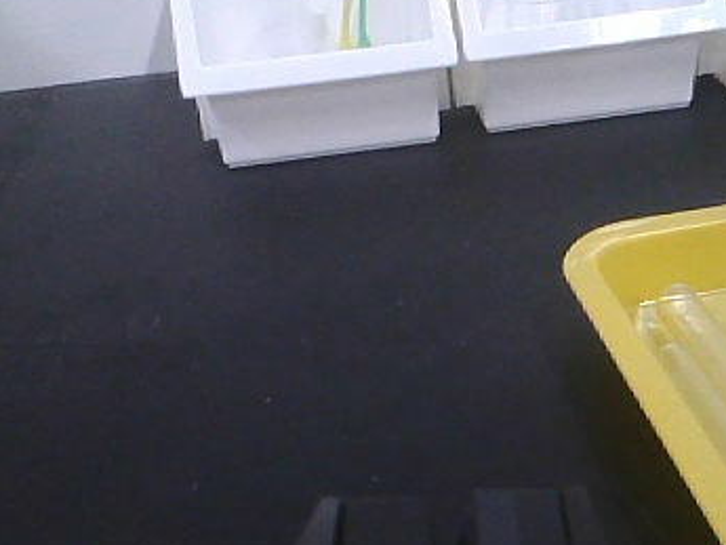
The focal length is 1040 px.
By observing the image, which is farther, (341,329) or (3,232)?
(3,232)

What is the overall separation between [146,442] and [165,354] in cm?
6.2

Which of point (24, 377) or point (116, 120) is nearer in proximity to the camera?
point (24, 377)

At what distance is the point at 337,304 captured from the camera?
47.9 centimetres

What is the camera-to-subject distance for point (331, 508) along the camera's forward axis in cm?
10.7

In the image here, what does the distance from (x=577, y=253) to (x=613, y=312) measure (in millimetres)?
49

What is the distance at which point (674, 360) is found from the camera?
0.402 metres

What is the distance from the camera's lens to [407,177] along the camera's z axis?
591 mm

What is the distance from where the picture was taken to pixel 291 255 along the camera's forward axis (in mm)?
525

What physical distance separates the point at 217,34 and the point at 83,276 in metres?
0.195

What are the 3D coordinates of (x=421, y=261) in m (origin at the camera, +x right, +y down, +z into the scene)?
(0.029, -0.005, 0.504)

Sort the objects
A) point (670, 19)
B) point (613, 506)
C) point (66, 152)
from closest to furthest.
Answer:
point (613, 506) → point (670, 19) → point (66, 152)

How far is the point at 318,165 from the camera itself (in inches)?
24.46

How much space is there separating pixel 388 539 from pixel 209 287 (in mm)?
416

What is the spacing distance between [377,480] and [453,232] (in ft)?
0.626

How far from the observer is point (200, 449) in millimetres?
397

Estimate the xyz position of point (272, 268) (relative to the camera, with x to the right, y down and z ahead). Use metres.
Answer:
(-0.044, -0.002, 0.516)

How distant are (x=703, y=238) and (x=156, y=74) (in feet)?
1.637

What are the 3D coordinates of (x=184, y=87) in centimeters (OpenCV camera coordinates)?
(-9.7, -10.1, 58.4)

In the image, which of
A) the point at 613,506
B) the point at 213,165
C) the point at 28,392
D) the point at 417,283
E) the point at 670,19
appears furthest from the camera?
the point at 213,165

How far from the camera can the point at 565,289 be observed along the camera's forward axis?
464 millimetres

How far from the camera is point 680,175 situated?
1.814 feet

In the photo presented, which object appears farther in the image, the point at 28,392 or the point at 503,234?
the point at 503,234
